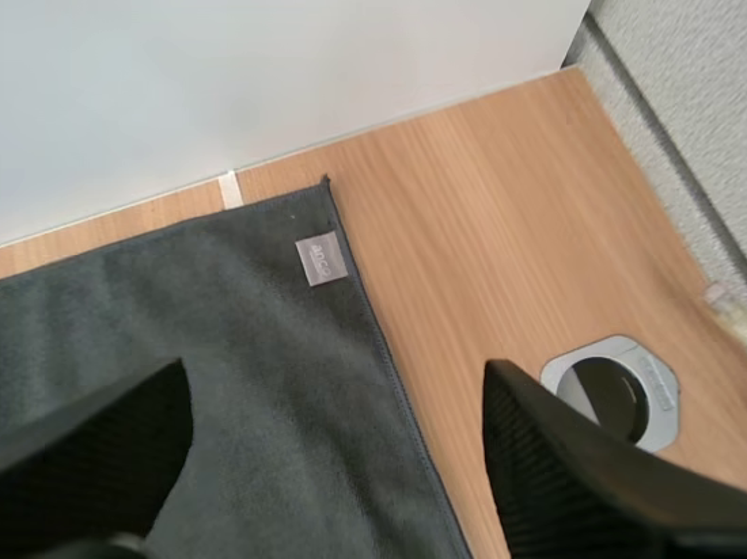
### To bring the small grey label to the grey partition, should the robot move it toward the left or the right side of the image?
right

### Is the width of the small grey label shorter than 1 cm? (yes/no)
no

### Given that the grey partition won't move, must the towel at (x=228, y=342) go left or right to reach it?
right

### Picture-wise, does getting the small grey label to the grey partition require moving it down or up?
up

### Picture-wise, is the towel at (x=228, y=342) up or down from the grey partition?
down

